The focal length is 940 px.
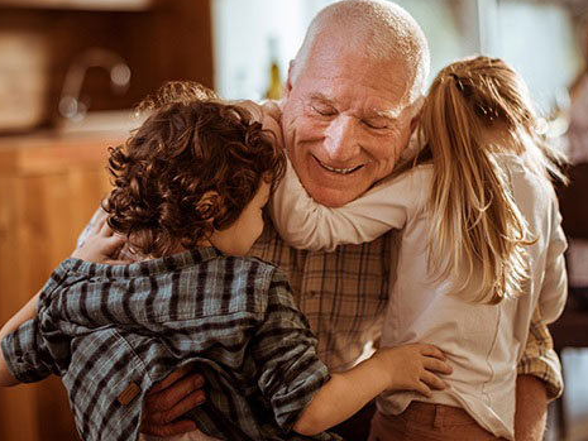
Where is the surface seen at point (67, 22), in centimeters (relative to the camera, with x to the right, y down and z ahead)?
(-130, -114, 542)

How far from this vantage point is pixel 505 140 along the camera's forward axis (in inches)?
52.8

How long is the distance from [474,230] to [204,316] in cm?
38

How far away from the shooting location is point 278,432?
122 centimetres

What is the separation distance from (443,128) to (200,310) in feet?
1.37

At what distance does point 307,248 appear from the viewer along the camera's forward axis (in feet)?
4.41

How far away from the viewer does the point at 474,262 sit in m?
1.28

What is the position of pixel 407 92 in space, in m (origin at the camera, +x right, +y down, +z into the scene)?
(0.16, -0.18, 1.31)

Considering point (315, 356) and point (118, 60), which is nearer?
point (315, 356)

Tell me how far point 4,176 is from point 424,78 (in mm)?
1450

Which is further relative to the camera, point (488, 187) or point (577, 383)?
point (577, 383)

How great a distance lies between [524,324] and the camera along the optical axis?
137 cm

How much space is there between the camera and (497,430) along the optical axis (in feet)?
4.38

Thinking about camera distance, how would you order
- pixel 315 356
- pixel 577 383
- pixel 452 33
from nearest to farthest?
pixel 315 356
pixel 577 383
pixel 452 33

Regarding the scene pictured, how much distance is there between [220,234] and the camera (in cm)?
124

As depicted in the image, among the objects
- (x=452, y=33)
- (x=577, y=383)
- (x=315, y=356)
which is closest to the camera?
(x=315, y=356)

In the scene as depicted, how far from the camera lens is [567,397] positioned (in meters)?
3.39

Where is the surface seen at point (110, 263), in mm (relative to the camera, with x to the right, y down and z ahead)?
(-245, 58, 1269)

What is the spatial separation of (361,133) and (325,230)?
14cm

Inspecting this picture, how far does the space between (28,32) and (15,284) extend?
311 cm

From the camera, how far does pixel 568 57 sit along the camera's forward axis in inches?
188

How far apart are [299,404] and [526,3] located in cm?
415

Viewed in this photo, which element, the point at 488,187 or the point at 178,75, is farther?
the point at 178,75
